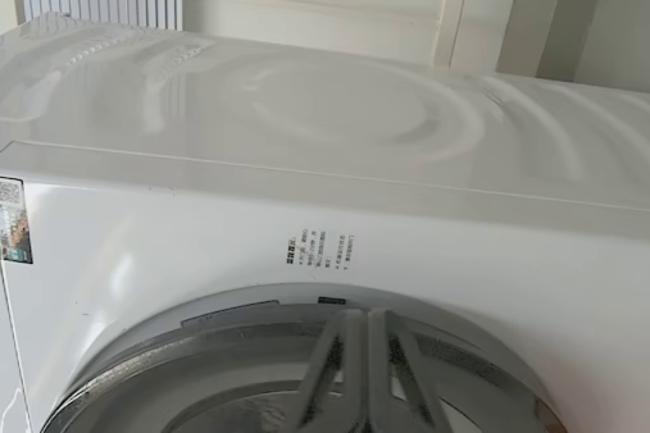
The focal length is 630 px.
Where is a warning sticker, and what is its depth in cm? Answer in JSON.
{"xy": [316, 249], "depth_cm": 44.9}
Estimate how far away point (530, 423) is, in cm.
50.3
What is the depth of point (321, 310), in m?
0.444
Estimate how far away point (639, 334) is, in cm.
49.7
